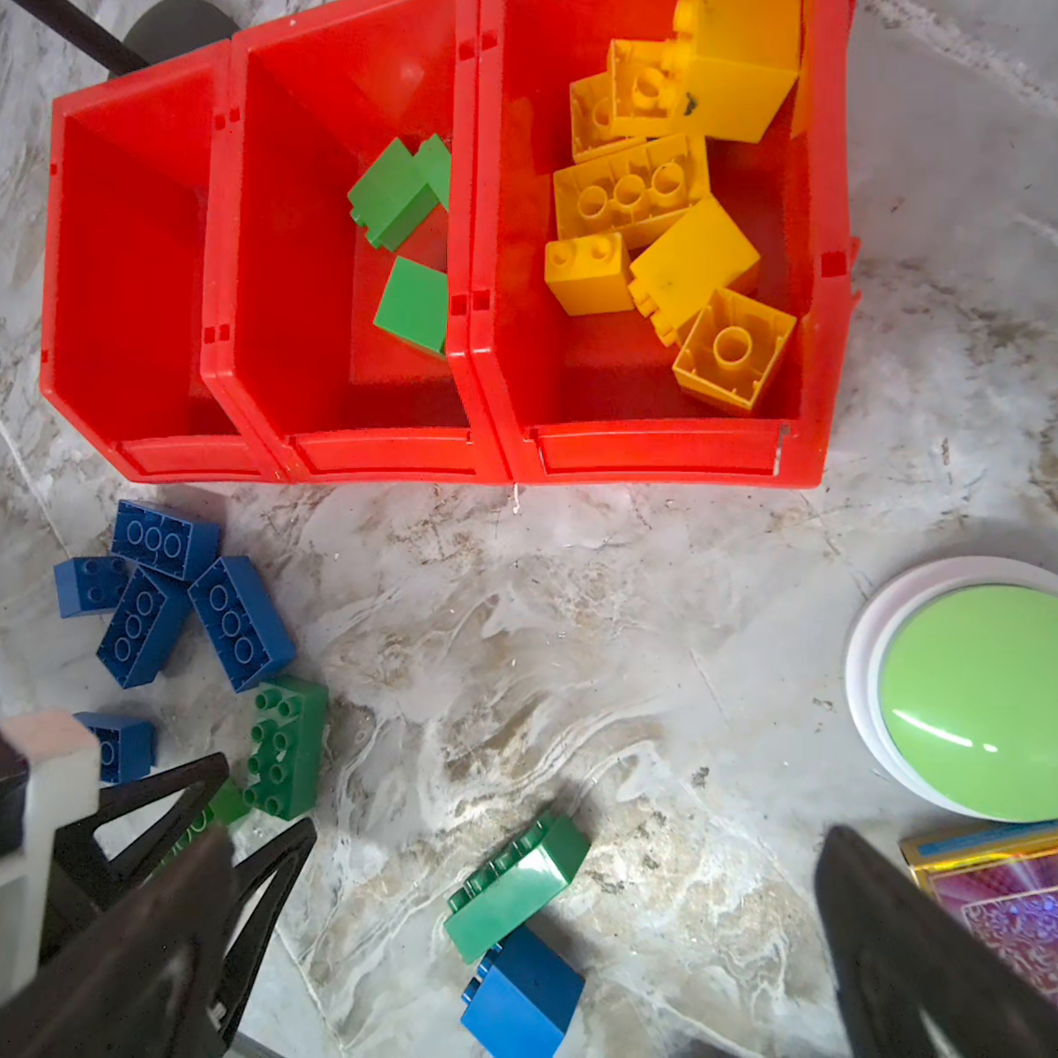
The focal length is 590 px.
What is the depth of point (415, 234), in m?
0.312
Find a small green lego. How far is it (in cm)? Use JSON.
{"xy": [430, 156], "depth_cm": 27.3}
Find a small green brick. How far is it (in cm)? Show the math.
Pixel: (413, 310)
Endpoints: (407, 341), (432, 269)
Size in the image = √((432 - 407)² + (341 - 269)²) = 76 px
Real size ≈ 3.3 cm
Distance = focal length · real size / size in the image = 590 · 3.3 / 76 = 25.6 cm
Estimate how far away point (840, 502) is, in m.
0.239
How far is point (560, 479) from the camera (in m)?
0.246
